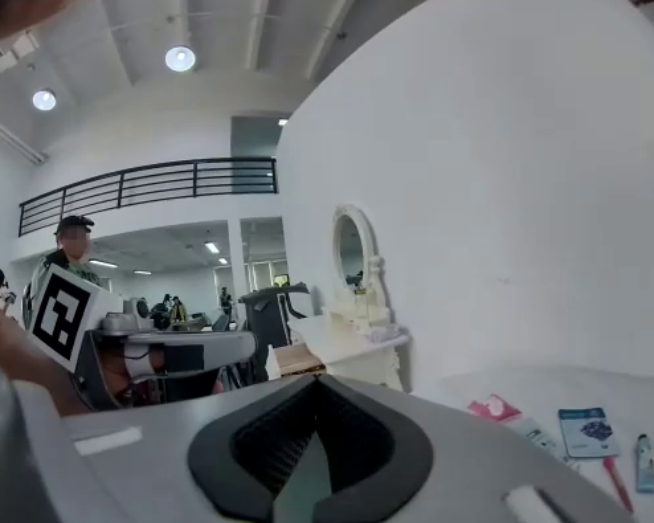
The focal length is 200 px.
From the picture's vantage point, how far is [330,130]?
5.127ft

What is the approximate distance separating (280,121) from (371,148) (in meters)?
4.291

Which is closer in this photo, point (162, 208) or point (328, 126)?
point (328, 126)

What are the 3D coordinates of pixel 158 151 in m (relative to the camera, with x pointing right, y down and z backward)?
(-3.333, -2.299, -3.058)

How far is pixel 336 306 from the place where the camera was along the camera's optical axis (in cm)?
146.6

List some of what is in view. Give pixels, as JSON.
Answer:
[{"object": "red packet", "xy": [494, 409]}]

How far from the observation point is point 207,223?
3.192 metres

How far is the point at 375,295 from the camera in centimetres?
109.7

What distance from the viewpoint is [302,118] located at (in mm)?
2151

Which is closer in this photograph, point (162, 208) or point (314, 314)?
point (314, 314)

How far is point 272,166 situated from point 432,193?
3.826 m

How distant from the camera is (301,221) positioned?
2472mm

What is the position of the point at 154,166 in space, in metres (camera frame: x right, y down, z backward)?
(-3.252, -1.909, -2.942)

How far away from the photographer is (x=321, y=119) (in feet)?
5.565

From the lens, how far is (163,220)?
285.2cm

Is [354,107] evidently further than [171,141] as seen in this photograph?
No

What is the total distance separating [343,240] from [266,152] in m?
3.765

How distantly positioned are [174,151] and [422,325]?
4.892 meters
